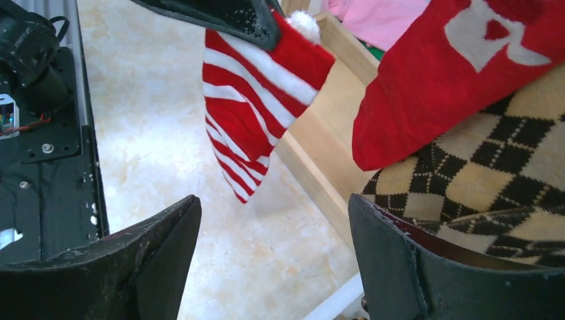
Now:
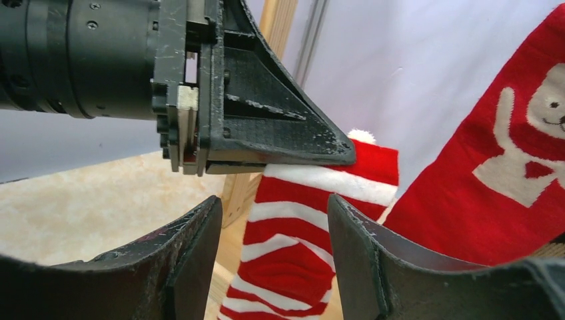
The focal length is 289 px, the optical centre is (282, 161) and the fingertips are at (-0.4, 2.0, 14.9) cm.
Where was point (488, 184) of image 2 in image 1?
[452, 42]
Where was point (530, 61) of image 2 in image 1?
out of view
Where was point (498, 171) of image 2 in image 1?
[462, 27]
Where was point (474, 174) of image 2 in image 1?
[444, 29]
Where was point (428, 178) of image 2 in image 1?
[414, 31]
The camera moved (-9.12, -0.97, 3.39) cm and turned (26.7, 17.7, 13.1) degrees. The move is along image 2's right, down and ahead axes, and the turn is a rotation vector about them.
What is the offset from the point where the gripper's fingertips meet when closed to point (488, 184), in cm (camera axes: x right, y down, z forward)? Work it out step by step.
Match in image 1: (452, 42)
Lens distortion: small
Without the rotation = (452, 42) rotated by (-26.7, -17.7, -13.1) degrees = (327, 168)
Disparity in x = 327 − 488 = -161 px
Pixels from centre = 327 − 282 = 45 px
Depth = (focal length × move right − pixels from centre × move ahead) ÷ disparity = (289 × (-9.12) − 45 × 3.39) ÷ (-161) = (-2635.68 − 152.55) ÷ (-161) = -2788.23 ÷ (-161) = 17.3 cm
Right of the camera ≈ 12.5 cm
Down from the camera ≈ 1.4 cm
From the fingertips = (right, down, depth) − fingertips = (12.5, 1.4, 17.3) − (-0.4, 2.0, 14.9) = (12.9, -0.6, 2.4) cm
If I closed now, would that point be between the fingertips? no
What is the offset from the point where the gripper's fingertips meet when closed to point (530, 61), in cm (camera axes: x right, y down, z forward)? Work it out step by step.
Match in image 1: out of view, so can't triangulate
Estimated depth ≈ 14.3 cm
Right of the camera ≈ 12.4 cm
Down from the camera ≈ -5.1 cm
From the fingertips = (right, down, depth) − fingertips = (12.4, -5.1, 14.3) − (-0.4, 2.0, 14.9) = (12.8, -7.1, -0.6) cm
If I closed now, would that point be between the fingertips? no
